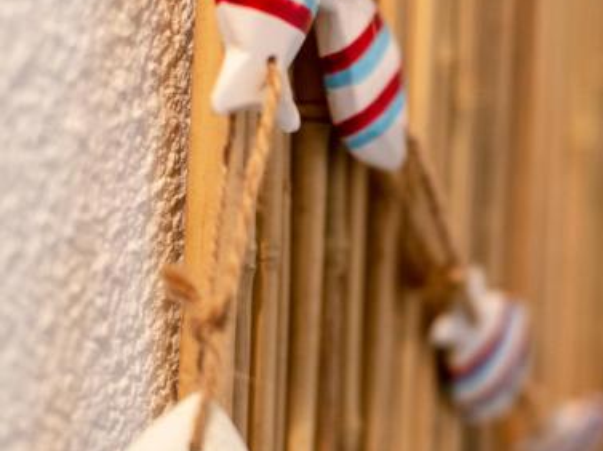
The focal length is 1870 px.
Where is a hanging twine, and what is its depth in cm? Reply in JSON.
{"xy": [231, 271], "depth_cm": 40.8}
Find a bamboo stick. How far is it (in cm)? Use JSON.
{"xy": [331, 343], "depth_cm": 49.1}
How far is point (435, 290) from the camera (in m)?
0.535
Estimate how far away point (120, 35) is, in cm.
42.8
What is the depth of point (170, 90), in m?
0.446
